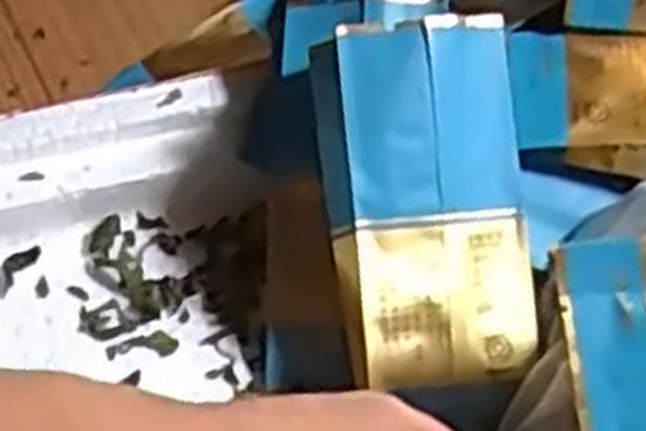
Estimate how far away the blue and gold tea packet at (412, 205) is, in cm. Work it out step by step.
Opposite edges: (405, 22), (447, 386)
Physical size: about 11.3 cm
Apparent size = sqrt((447 - 405)^2 + (386 - 22)^2) = 366 px
Focal length: about 1200 px
Depth = focal length * physical size / apparent size = 1200 * 11.3 / 366 = 37.0 cm
